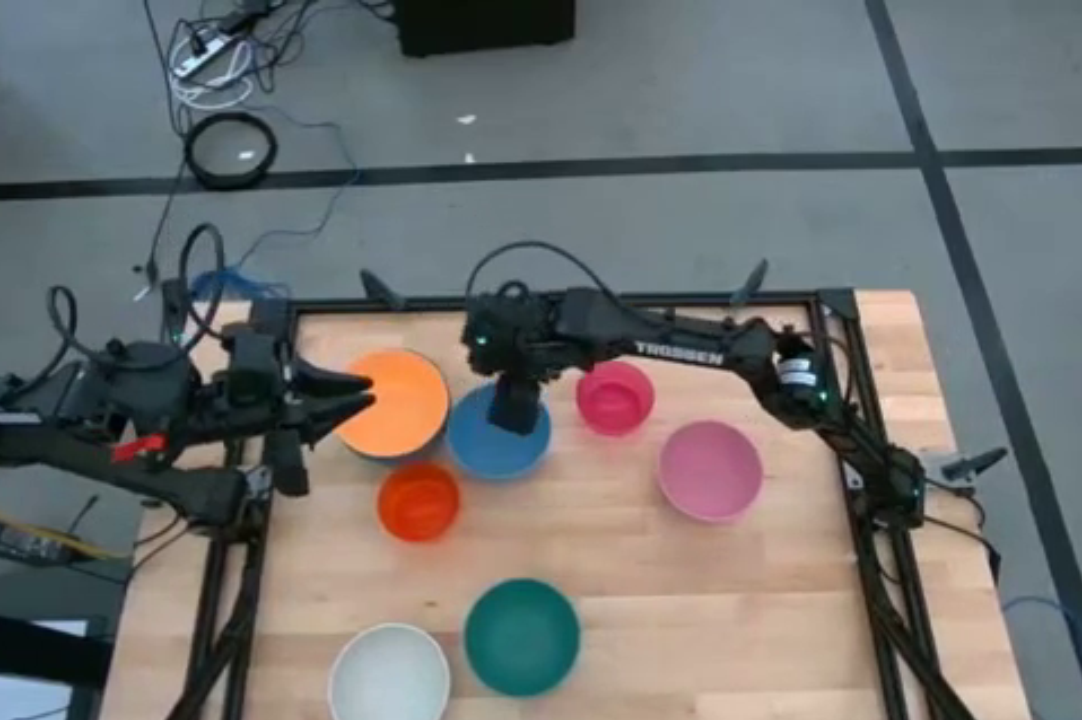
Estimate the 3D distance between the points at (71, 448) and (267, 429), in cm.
32.7
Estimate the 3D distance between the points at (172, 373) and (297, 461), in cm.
12.2
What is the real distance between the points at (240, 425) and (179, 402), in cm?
6.7
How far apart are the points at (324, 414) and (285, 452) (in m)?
0.065
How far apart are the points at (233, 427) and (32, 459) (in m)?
0.322
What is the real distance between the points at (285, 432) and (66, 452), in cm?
37.2
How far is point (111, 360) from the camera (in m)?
0.578
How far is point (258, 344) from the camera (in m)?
0.635
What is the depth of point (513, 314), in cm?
79.7
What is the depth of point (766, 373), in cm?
73.6
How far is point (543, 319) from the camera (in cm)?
80.0
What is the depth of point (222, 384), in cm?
66.5
